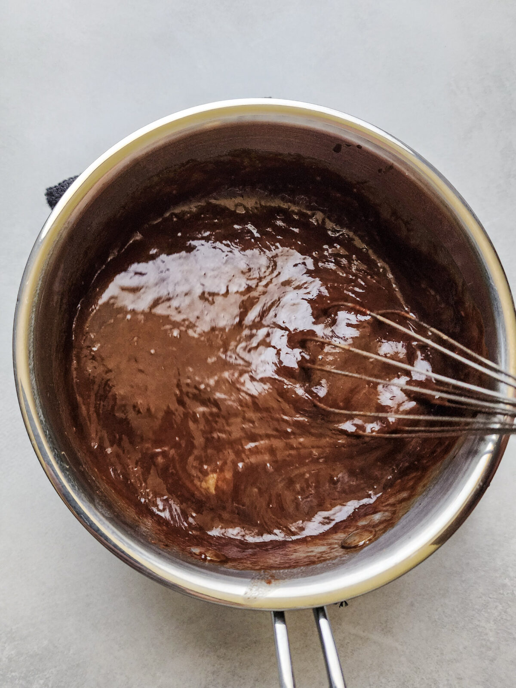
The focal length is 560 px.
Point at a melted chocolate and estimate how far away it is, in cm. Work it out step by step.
Location: (249, 382)
Endpoints: (188, 206), (312, 561)
Apparent span = sqrt((312 - 188)**2 + (561 - 206)**2) = 376 px
Actual span ~ 15.5 cm
Distance from the camera = focal length * actual span / apparent span = 560 * 15.5 / 376 = 23.1 cm
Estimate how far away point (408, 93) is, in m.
0.252
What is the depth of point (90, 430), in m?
0.221
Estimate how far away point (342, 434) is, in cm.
23.1
